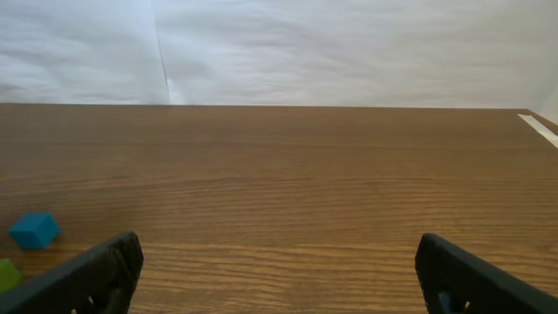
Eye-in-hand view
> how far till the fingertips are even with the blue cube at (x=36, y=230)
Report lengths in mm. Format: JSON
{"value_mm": 146}
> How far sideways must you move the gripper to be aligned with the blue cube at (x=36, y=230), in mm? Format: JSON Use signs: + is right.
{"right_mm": -254}
